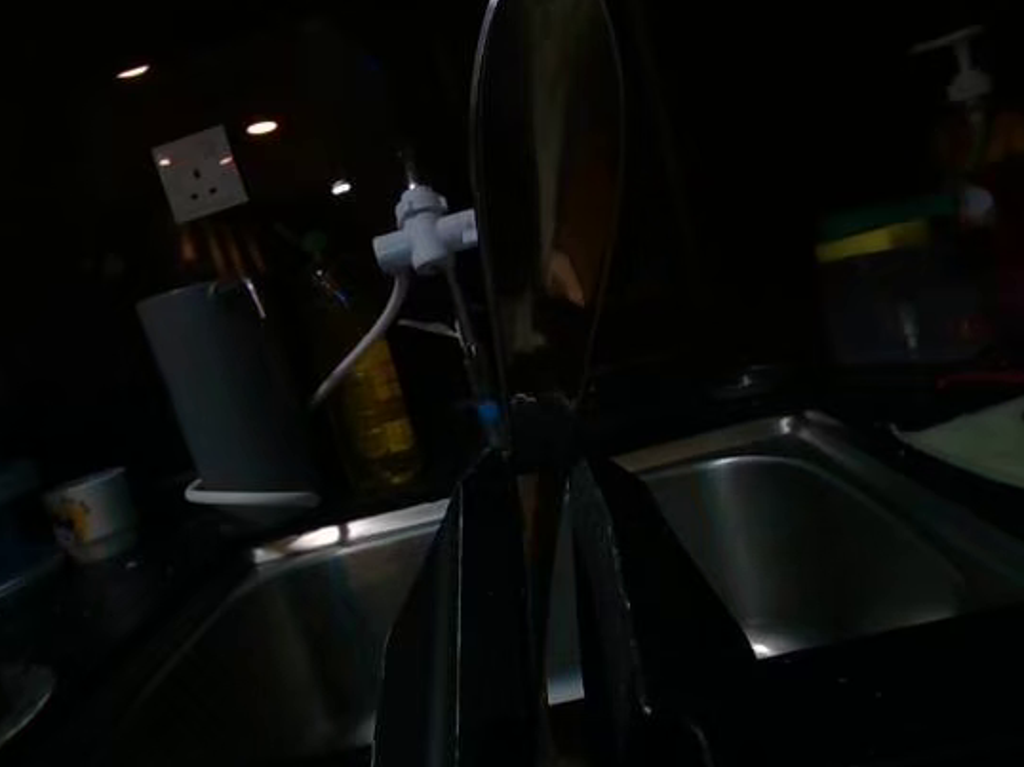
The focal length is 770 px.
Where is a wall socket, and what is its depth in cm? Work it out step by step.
Pixel: (200, 176)
Endpoints: (186, 137), (212, 211)
Apparent size = sqrt((212 - 186)^2 + (211 - 137)^2) = 78 px
Physical size ≈ 7.8 cm
Distance = focal length * physical size / apparent size = 770 * 7.8 / 78 = 77.0 cm
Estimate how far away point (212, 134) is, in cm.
77.5
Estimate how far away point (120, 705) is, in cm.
49.1
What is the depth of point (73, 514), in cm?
76.0
